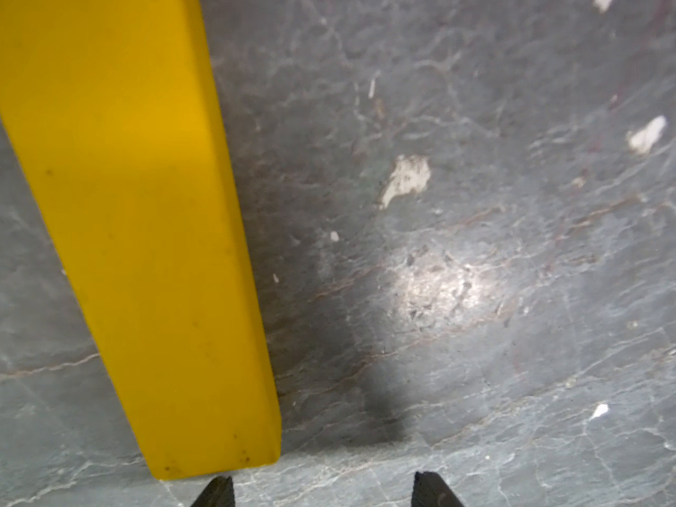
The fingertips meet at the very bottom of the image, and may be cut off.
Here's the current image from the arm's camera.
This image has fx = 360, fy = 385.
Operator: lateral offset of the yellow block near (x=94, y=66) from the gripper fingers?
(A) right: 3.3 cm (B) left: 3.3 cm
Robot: B
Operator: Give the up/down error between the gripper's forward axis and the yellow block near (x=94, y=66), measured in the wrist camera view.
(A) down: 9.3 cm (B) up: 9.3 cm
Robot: B
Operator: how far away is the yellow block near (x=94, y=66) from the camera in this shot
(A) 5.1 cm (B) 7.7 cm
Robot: A
